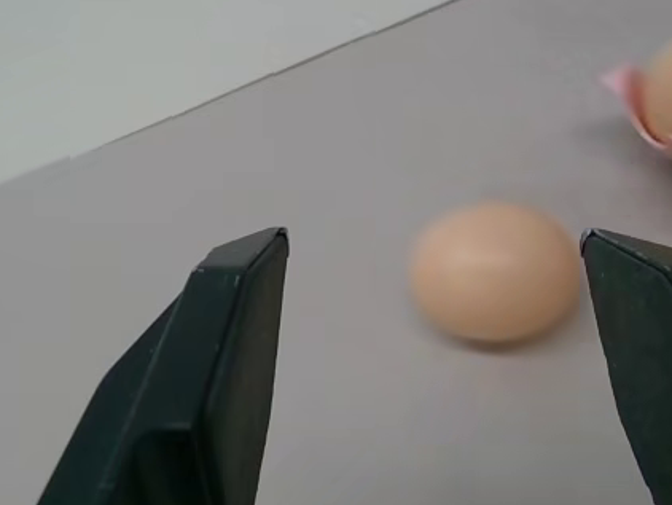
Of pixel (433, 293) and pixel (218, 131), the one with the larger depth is pixel (218, 131).
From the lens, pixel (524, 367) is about 170 mm away.
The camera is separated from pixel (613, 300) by 92 mm.
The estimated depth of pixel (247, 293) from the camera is 76 mm.
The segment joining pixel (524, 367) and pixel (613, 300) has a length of 83 mm.
